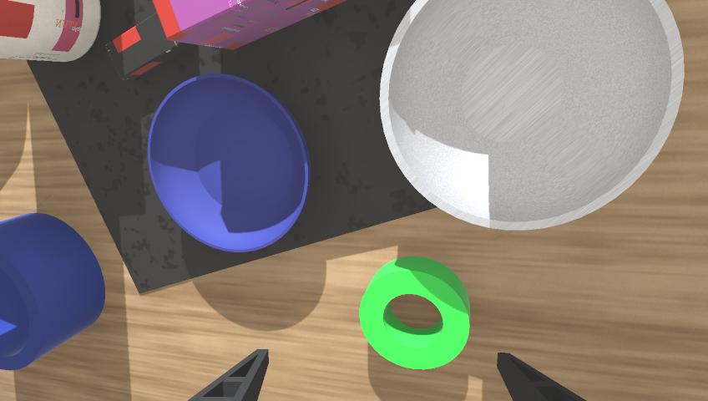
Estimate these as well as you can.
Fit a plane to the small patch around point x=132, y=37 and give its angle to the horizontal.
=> 0 deg
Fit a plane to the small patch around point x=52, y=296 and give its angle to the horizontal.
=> 90 deg
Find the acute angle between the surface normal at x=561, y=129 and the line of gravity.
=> 36 deg
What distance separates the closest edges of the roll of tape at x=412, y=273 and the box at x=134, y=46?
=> 16 cm
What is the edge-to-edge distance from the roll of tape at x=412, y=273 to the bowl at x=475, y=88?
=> 4 cm
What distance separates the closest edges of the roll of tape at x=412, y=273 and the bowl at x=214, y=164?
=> 5 cm
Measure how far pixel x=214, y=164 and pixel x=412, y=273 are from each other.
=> 13 cm
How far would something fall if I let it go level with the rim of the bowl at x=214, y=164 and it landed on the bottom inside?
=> 2 cm
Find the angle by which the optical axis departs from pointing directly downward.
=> 22 deg
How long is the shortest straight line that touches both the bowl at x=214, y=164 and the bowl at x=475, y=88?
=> 5 cm
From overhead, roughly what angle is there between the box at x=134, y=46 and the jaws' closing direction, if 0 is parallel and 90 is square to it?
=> 24 deg
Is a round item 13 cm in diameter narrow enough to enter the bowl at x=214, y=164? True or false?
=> false
